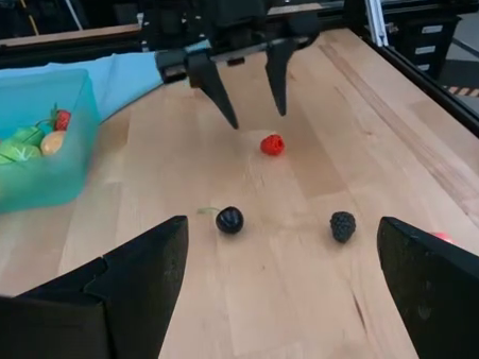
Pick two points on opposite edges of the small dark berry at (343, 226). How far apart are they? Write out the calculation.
Real size ≈ 2.6 cm
Endpoints: (343, 211), (343, 242)
Size in the image = 242 - 211 = 31 px
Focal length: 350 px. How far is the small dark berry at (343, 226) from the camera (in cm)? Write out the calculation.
Depth = focal length · real size / size in the image = 350 · 2.6 / 31 = 29.4 cm
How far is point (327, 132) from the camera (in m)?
0.427
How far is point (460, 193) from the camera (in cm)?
34.0
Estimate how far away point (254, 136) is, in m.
0.428
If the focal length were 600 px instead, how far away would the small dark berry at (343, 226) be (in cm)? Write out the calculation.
Depth = focal length · real size / size in the image = 600 · 2.6 / 31 = 50.3 cm
